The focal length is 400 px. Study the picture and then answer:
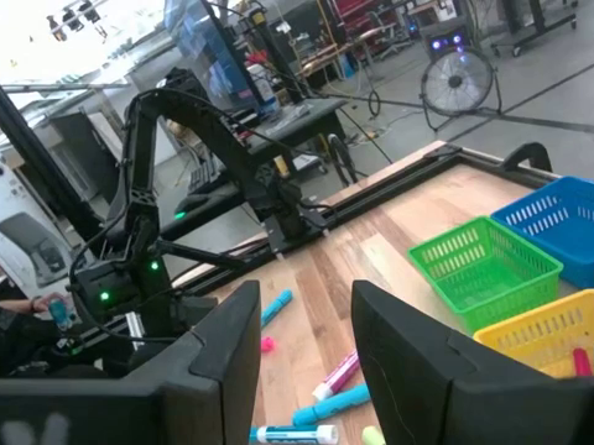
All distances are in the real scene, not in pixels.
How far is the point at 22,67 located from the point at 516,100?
14.867ft

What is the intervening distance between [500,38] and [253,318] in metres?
4.967

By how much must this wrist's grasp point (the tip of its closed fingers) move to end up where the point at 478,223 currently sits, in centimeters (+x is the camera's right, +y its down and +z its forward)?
(23.3, -1.8, 43.2)

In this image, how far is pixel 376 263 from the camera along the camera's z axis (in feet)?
2.179

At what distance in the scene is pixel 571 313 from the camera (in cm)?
37.2

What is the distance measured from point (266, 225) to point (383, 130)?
3371 millimetres

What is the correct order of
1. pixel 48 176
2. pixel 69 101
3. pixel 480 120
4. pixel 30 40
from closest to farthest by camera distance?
pixel 48 176
pixel 480 120
pixel 30 40
pixel 69 101

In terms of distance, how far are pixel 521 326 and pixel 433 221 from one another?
336 mm

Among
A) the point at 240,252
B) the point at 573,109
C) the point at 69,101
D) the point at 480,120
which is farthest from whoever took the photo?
the point at 69,101

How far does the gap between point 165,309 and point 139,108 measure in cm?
30.0

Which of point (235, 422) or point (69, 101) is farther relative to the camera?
point (69, 101)

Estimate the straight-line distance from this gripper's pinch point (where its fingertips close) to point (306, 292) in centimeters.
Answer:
58.2

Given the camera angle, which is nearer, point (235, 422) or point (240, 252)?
point (235, 422)

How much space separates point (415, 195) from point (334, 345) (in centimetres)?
39.0

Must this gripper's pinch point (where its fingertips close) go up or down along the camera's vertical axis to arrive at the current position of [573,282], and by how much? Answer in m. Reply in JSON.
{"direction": "down", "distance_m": 0.045}

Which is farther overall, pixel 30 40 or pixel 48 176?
pixel 30 40

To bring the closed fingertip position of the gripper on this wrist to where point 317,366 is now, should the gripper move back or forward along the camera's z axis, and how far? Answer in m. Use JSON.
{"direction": "forward", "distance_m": 0.410}

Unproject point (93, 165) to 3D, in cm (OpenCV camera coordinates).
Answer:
(-205.0, -57.8, 388.1)

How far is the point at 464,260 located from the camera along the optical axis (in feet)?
1.809

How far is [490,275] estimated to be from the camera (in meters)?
0.526

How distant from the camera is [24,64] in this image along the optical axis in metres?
3.787

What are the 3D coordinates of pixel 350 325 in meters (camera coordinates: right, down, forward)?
(0.073, 0.143, 0.559)

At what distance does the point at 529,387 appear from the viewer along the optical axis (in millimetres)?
45

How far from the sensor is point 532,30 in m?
4.132

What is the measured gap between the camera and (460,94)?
346.1 cm

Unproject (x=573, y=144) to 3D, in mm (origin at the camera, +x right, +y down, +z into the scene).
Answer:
(1595, -455, 2431)

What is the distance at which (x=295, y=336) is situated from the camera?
59.3 cm
